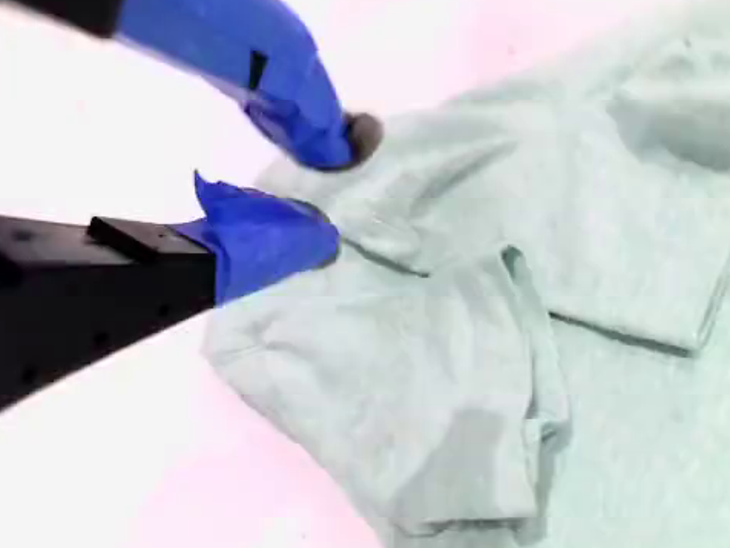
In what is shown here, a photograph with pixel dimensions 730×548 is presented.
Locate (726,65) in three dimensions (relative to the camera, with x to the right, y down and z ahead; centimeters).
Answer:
(6.6, -4.2, 11.7)

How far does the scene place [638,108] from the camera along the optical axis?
0.125 meters

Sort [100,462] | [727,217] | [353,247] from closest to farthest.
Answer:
[727,217] → [353,247] → [100,462]

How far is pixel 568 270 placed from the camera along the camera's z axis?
0.134 m

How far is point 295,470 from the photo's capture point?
18.4 cm

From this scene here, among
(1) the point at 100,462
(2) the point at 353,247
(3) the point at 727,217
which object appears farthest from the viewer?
(1) the point at 100,462

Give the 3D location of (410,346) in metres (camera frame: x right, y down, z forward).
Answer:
(0.010, 0.018, 0.151)

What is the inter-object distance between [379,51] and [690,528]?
0.147m

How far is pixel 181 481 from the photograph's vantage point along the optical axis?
0.206m

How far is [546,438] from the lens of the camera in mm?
132

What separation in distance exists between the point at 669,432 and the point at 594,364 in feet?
0.059

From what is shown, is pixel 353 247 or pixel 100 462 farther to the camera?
pixel 100 462

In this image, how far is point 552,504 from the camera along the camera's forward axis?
0.130m

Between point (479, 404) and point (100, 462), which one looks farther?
point (100, 462)

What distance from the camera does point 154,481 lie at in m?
0.212

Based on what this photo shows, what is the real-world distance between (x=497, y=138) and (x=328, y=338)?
6.6cm

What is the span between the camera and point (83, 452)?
0.234m

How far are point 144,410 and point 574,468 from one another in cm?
14.3

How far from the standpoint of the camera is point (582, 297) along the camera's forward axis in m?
0.131

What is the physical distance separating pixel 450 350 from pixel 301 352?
4.1cm

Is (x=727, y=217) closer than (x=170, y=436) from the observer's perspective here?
Yes

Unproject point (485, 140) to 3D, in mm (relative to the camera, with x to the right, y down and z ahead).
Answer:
(27, -33, 145)
